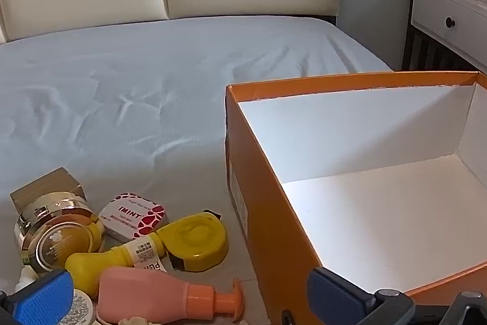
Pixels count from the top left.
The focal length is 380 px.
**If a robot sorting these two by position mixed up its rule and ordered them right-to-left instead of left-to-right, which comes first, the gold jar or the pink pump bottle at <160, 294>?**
the pink pump bottle

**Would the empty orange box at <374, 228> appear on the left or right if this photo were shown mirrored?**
left

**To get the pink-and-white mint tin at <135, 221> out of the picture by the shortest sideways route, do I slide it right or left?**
left

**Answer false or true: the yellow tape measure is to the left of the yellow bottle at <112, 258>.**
false

